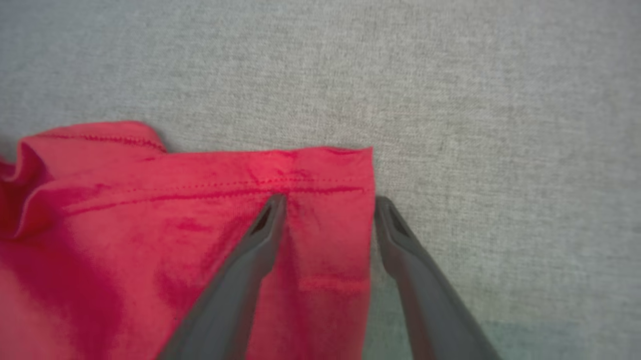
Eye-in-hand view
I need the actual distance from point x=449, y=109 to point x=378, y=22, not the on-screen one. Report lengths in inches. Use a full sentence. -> The 3D distance between point x=449, y=109 and point x=378, y=22 comes to 2.2 in.
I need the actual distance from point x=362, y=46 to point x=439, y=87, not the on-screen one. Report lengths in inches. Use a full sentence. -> The 3D distance between point x=362, y=46 and point x=439, y=87 comes to 1.7 in.
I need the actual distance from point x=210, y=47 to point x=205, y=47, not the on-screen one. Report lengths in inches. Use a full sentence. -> The 3D distance between point x=210, y=47 and point x=205, y=47 comes to 0.1 in.
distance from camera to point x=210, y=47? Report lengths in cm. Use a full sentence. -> Seen from the camera, point x=210, y=47 lies at a depth of 13.2 cm.
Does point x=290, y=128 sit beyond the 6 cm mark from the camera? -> yes
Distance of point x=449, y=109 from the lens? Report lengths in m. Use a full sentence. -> Point x=449, y=109 sits 0.114 m from the camera.
